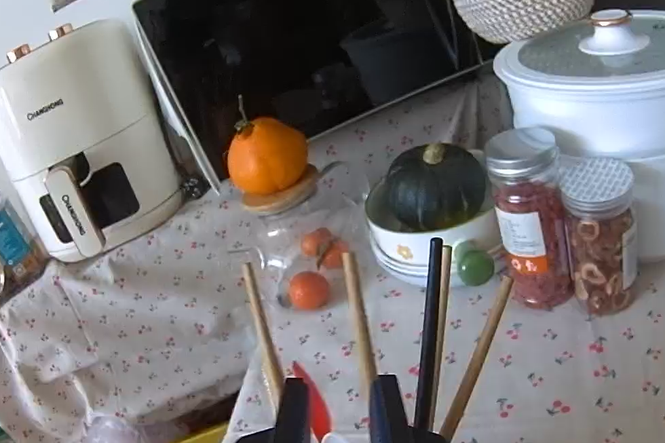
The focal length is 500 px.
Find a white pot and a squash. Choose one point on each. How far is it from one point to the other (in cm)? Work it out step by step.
White pot: at (636, 87), depth ~ 30.4 cm
Squash: at (267, 152), depth ~ 46.4 cm
Gap across the image ~ 28.4 cm
Depth gap = 46.4 - 30.4 = 16.0 cm
Distance = sqrt(gap across the image**2 + depth gap**2) = sqrt(28.4**2 + 16.0**2) = 32.6 cm
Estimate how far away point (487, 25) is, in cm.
46.9
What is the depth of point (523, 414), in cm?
34.3
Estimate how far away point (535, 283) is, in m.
0.404
